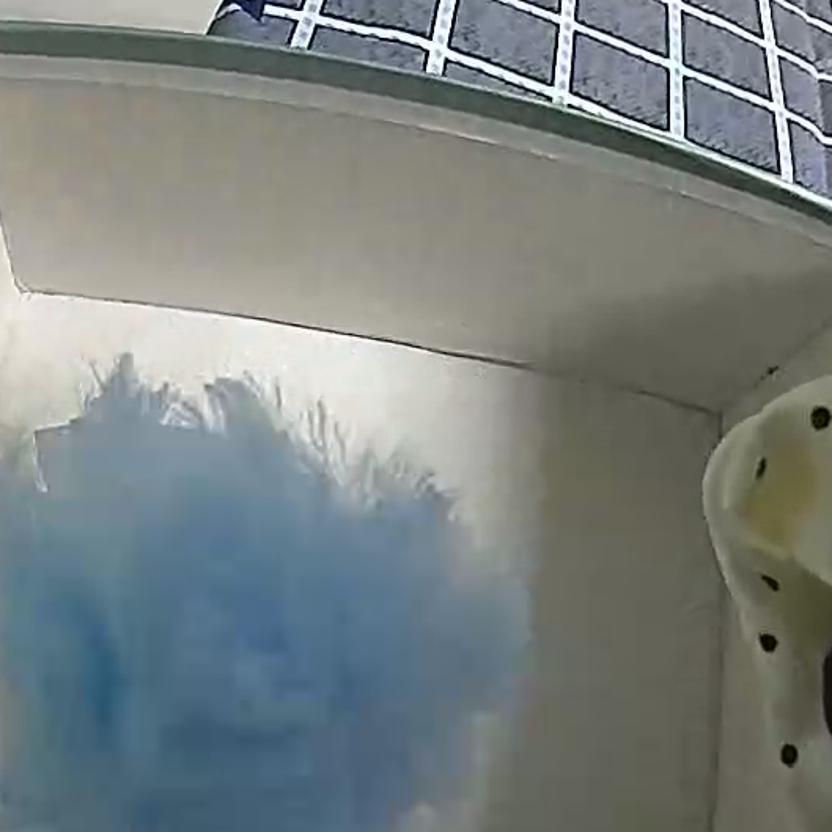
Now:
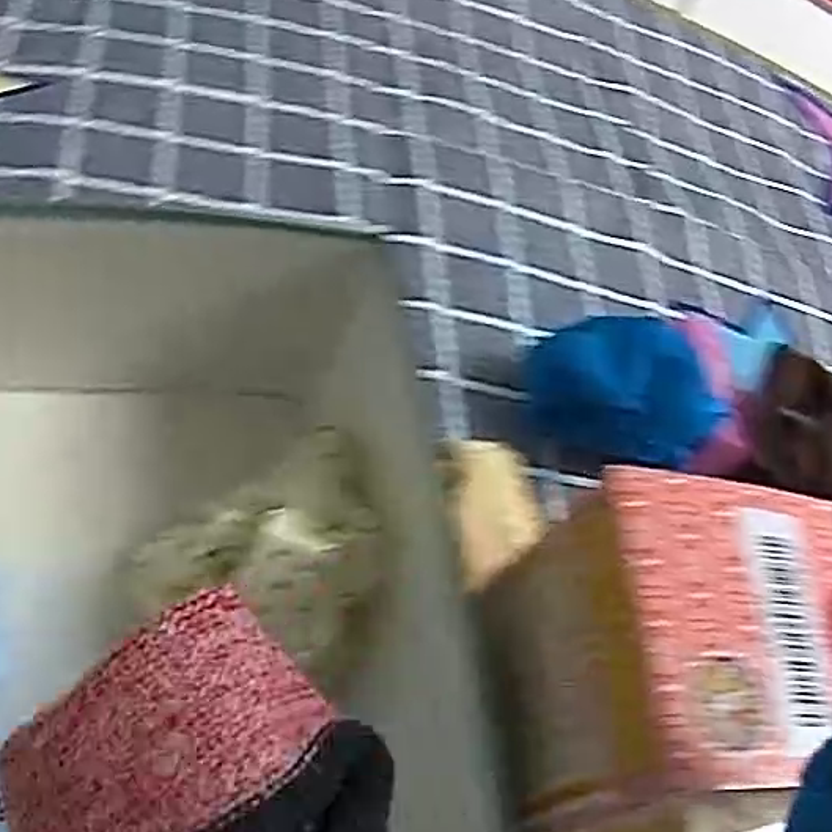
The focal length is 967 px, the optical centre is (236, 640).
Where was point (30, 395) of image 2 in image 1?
[365, 344]
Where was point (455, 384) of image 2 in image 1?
out of view
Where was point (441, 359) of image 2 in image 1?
out of view
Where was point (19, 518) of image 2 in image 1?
hidden
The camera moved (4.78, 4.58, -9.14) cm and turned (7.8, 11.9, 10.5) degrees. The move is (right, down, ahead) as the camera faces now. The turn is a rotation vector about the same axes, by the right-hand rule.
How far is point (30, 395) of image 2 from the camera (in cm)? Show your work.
Match in image 1: (365, 344)
Lens distortion: too large to triangulate
Depth by eye ~ 34.3 cm
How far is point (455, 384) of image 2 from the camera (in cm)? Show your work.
Match in image 1: out of view, so can't triangulate
Depth by eye ~ 39.3 cm
